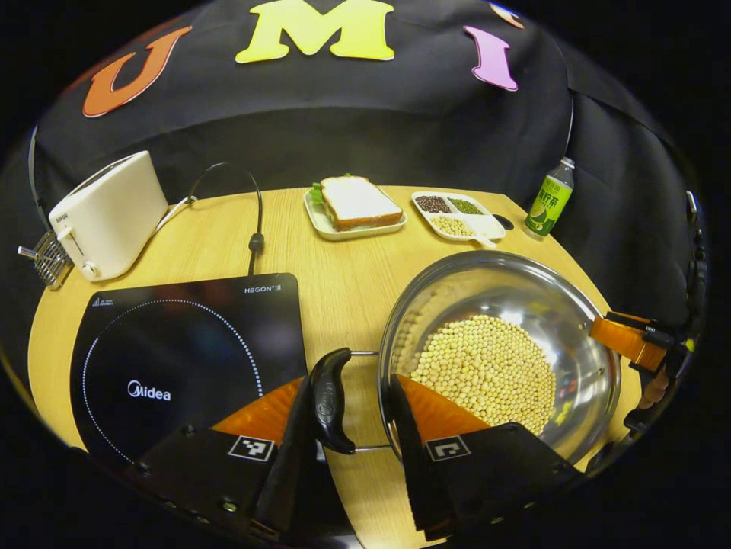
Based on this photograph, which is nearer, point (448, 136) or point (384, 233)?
point (384, 233)

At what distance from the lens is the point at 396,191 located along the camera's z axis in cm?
48.4

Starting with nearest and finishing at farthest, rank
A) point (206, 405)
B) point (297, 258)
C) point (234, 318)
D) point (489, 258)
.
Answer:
point (206, 405)
point (234, 318)
point (489, 258)
point (297, 258)

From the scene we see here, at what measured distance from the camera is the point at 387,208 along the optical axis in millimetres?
365

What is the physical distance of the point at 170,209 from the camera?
37.4 centimetres

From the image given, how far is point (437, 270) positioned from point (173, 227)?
17.82 inches

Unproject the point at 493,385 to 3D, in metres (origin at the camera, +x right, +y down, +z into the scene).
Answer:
(0.124, 0.120, 0.189)

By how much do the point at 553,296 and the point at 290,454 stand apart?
295mm

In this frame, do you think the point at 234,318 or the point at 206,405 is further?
the point at 234,318

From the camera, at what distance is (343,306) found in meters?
0.257

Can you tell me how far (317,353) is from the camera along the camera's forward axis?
0.210m

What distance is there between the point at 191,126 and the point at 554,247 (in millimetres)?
848

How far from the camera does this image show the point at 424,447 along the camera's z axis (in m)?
0.066

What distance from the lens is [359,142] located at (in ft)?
1.648

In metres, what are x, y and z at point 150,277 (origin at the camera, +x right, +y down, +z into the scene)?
(-0.311, 0.003, 0.251)

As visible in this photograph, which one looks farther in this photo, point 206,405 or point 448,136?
point 448,136

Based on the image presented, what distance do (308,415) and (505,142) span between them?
0.830 metres

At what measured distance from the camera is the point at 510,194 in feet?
2.283

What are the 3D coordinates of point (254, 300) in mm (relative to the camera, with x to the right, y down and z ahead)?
(-97, 26, 197)

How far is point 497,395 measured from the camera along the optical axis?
180 mm

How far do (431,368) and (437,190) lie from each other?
0.443 m

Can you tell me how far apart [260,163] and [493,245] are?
0.524m

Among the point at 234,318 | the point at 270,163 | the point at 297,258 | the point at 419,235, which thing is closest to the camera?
the point at 234,318
